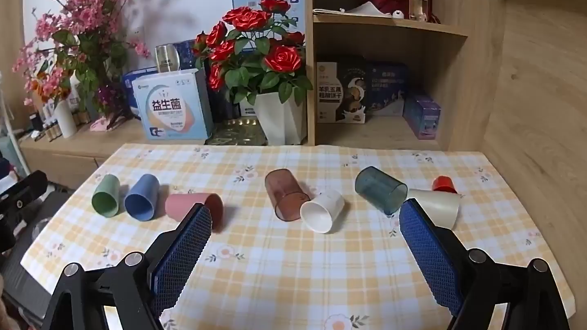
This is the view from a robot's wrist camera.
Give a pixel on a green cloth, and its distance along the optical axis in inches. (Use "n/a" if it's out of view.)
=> n/a
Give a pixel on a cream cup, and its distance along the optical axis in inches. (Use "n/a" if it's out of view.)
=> 436,204, 16 inches
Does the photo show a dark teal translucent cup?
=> yes
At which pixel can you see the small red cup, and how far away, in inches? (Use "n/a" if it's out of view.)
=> 445,184, 18 inches
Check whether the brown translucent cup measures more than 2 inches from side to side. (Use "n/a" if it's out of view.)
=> yes
